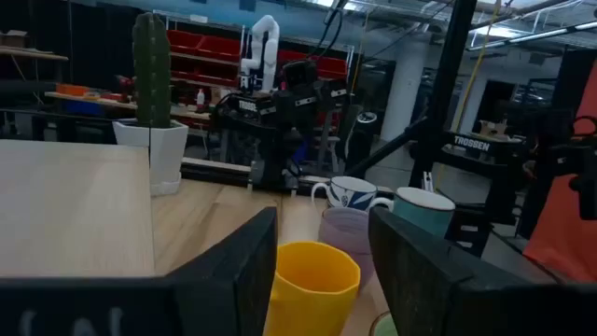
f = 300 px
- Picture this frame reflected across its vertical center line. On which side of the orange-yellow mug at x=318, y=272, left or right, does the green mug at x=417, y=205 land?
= left
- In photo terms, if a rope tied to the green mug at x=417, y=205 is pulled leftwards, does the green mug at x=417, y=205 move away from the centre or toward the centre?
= toward the centre
